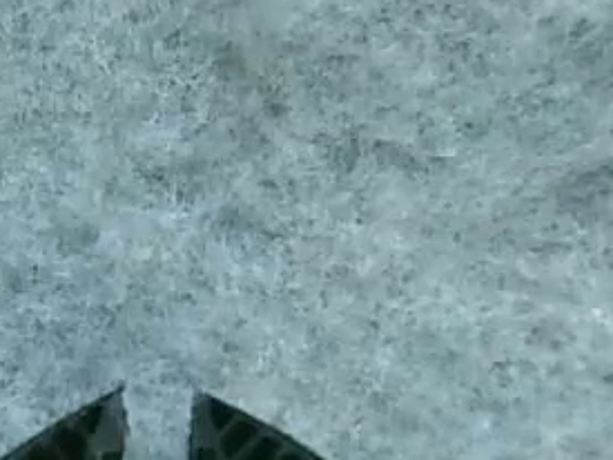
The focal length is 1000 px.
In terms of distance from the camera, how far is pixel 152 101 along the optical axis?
13.7 cm

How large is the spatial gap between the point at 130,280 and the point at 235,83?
0.099 ft

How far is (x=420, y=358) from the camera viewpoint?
133 millimetres

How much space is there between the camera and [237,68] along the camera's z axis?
138mm

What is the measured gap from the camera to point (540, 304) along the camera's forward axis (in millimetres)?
135

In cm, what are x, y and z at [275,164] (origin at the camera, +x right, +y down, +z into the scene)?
(-0.4, -0.9, 13.6)

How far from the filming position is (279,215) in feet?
0.445

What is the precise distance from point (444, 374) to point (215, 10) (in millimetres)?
58

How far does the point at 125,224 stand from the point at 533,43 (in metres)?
0.059

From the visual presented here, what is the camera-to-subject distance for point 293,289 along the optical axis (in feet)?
0.441

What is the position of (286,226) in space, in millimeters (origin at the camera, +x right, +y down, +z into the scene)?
(-3, 0, 135)

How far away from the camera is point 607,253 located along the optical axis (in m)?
0.136

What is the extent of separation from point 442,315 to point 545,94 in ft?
0.105

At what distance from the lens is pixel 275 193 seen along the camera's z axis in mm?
136

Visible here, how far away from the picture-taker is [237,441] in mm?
120

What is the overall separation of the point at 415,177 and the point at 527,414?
0.111 feet

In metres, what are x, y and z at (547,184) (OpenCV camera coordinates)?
(0.031, -0.006, 0.137)

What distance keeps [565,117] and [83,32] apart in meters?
0.065
